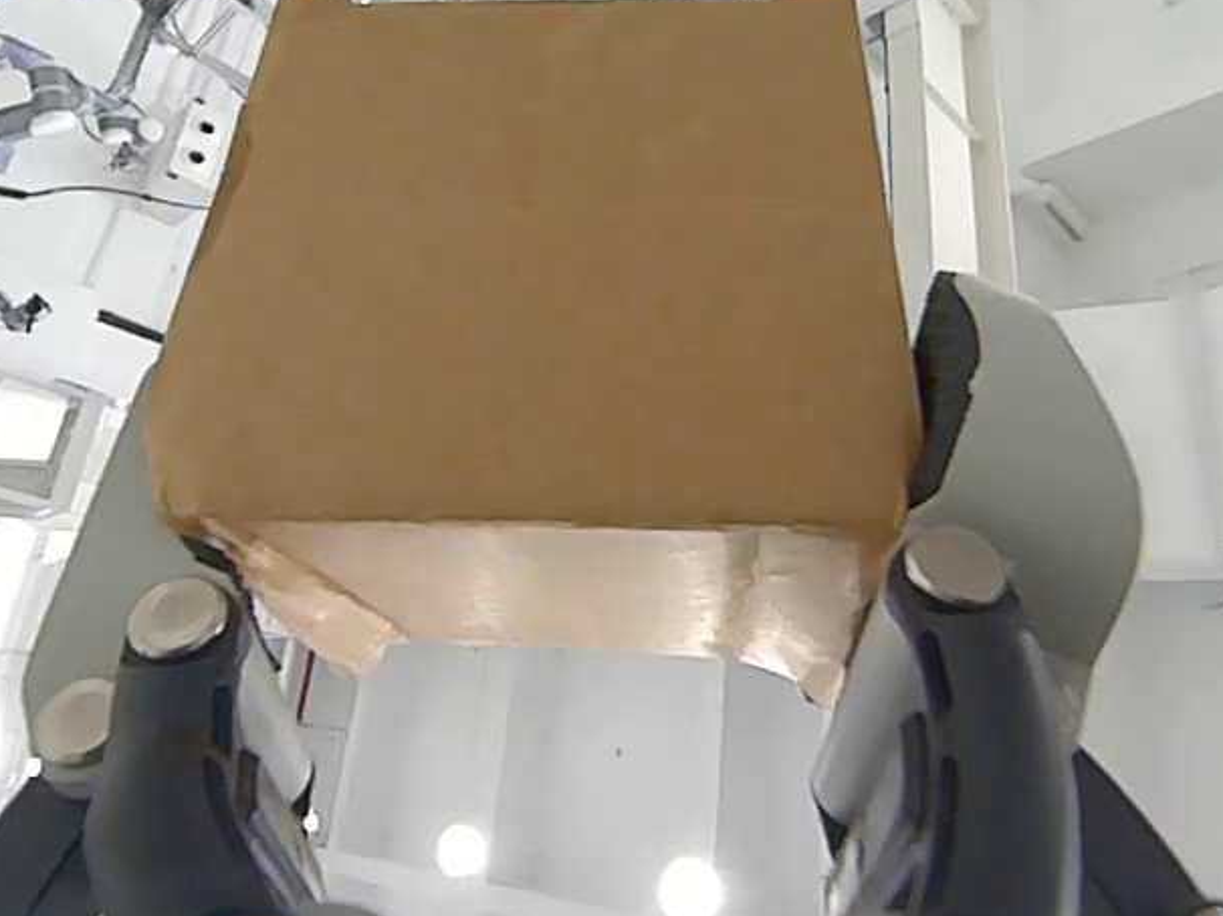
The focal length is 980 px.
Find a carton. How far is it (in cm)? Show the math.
Pixel: (529, 271)
Edge pixels: (181, 298), (910, 348)
Apparent span = √((910 − 181)² + (348 − 298)²) = 731 px
Physical span ≈ 8.0 cm
Depth = focal length × physical span ÷ apparent span = 980 × 8.0 ÷ 731 = 10.7 cm
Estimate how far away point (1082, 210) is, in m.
4.736
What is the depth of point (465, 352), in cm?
10.6
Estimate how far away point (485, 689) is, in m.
5.214
